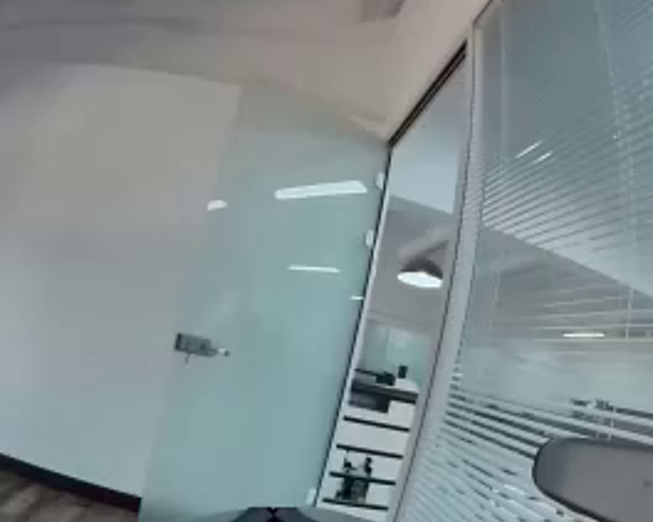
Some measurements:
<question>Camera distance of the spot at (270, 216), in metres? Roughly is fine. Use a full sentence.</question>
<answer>The estimated depth of the spot at (270, 216) from the camera is 1.90 m.</answer>
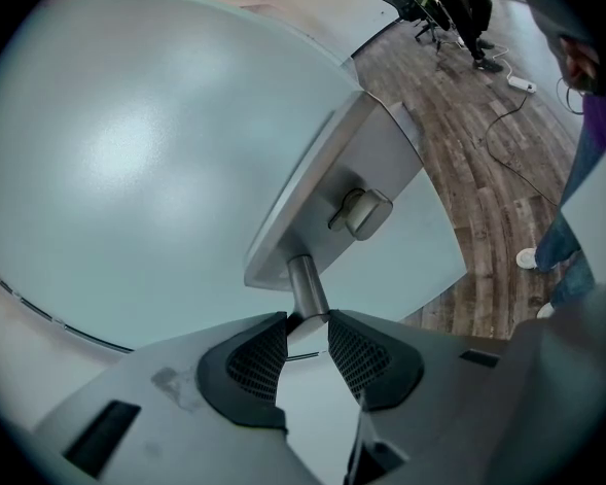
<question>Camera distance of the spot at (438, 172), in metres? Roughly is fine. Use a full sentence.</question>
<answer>The estimated depth of the spot at (438, 172) from the camera is 0.84 m.</answer>
